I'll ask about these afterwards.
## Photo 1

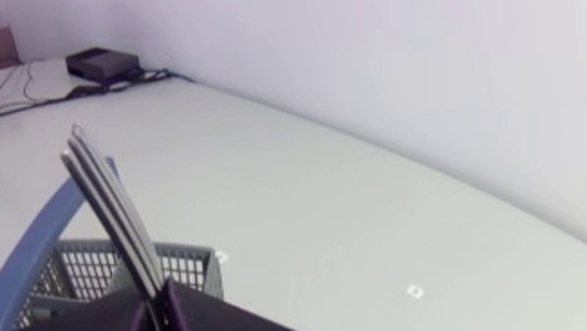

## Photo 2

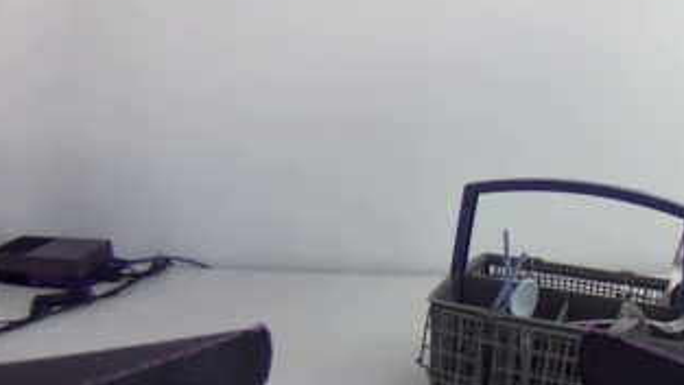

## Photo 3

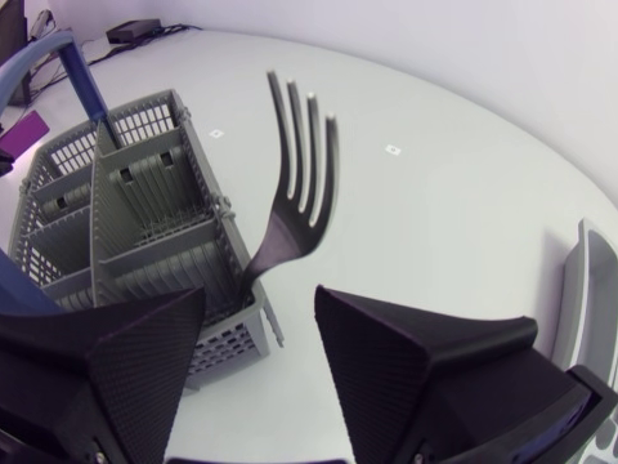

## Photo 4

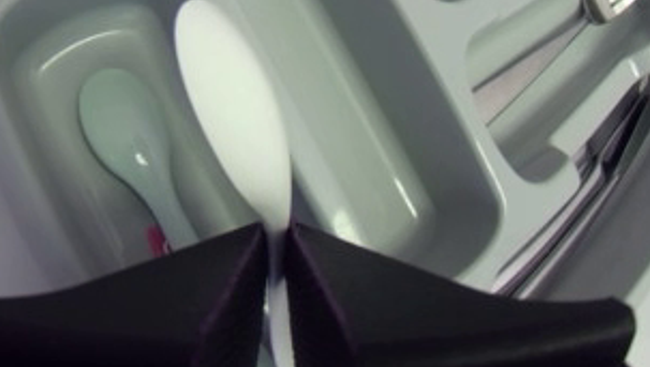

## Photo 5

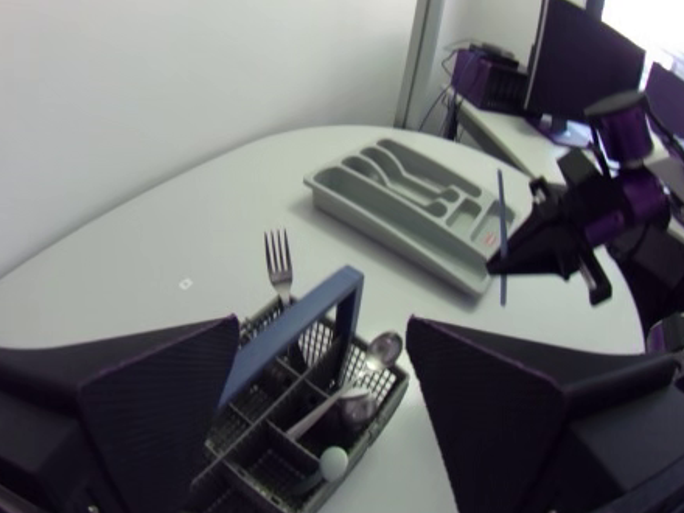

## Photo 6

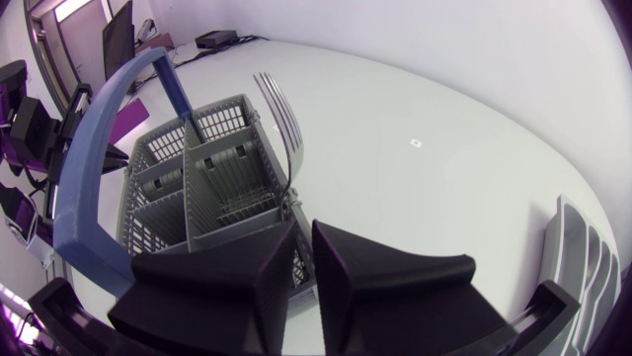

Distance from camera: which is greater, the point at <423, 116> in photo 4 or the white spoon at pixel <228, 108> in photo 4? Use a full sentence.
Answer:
Ranking the point at <423, 116> in photo 4 and the white spoon at pixel <228, 108> in photo 4 by depth, the farther comes out as the point at <423, 116> in photo 4.
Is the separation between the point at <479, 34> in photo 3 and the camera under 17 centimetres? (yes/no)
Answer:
No
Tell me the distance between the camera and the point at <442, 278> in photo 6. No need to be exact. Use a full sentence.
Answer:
Seen from the camera, the point at <442, 278> in photo 6 lies at a depth of 4 centimetres.
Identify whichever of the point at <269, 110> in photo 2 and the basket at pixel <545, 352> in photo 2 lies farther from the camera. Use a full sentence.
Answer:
Looking at the point at <269, 110> in photo 2 and the basket at pixel <545, 352> in photo 2, the one further back is the point at <269, 110> in photo 2.
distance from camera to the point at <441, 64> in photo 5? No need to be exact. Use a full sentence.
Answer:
Relative to the camera, the point at <441, 64> in photo 5 sits at a depth of 135 centimetres.
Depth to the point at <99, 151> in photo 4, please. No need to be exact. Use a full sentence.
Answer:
The distance between the lens and the point at <99, 151> in photo 4 is 13 centimetres.
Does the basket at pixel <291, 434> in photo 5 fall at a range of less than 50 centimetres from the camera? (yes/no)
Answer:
Yes
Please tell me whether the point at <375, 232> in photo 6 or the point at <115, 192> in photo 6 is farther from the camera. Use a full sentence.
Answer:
Between the point at <375, 232> in photo 6 and the point at <115, 192> in photo 6, the one lying at greater depth is the point at <115, 192> in photo 6.
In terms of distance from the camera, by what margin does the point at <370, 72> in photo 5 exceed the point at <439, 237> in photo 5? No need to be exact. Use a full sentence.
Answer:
Behind the point at <439, 237> in photo 5, at a greater camera distance, sits the point at <370, 72> in photo 5, by 49 centimetres.
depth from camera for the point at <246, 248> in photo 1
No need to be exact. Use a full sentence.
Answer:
From the look of it, the point at <246, 248> in photo 1 is 49 centimetres from the camera.
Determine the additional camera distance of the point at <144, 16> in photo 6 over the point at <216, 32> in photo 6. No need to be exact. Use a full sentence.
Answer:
The point at <144, 16> in photo 6 is more remote from the camera than the point at <216, 32> in photo 6 by 64 centimetres.
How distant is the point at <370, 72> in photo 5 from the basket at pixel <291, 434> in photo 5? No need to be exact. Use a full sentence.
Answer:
The segment joining the basket at pixel <291, 434> in photo 5 and the point at <370, 72> in photo 5 has a length of 114 centimetres.
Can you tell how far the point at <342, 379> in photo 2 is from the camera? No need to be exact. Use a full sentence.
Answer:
The photo places the point at <342, 379> in photo 2 at a depth of 50 centimetres.
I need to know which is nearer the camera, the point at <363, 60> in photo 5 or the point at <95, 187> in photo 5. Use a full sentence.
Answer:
The nearer to the camera, of the point at <363, 60> in photo 5 and the point at <95, 187> in photo 5, is the point at <95, 187> in photo 5.
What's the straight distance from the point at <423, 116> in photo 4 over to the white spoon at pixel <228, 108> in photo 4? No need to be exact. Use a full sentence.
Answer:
The direct distance between the point at <423, 116> in photo 4 and the white spoon at pixel <228, 108> in photo 4 works out to 7 centimetres.
